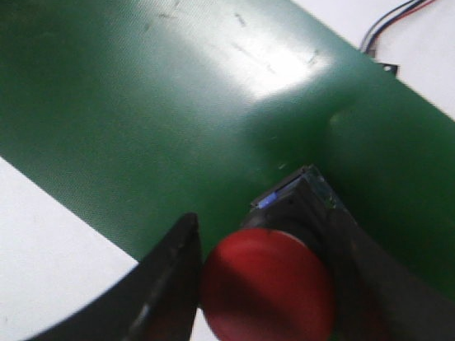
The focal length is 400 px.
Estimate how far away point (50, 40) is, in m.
0.204
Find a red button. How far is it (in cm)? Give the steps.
Location: (268, 289)
Edge pixels: (201, 284), (331, 284)
Size in pixels = 331 - 201 = 130 px
Physical size ≈ 3.1 cm
Depth = focal length * physical size / size in pixels = 400 * 3.1 / 130 = 9.5 cm
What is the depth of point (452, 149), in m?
0.190
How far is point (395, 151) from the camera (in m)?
0.192
